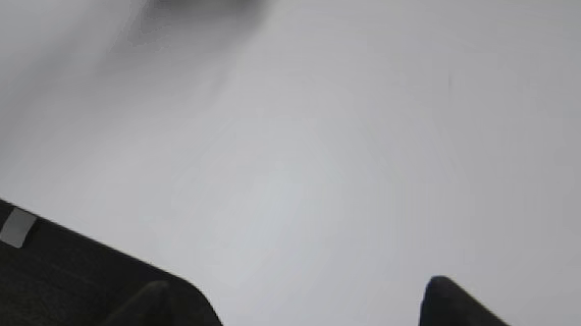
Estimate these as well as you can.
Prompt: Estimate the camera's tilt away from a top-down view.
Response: 26 degrees

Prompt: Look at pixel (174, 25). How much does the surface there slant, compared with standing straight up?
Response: 90 degrees

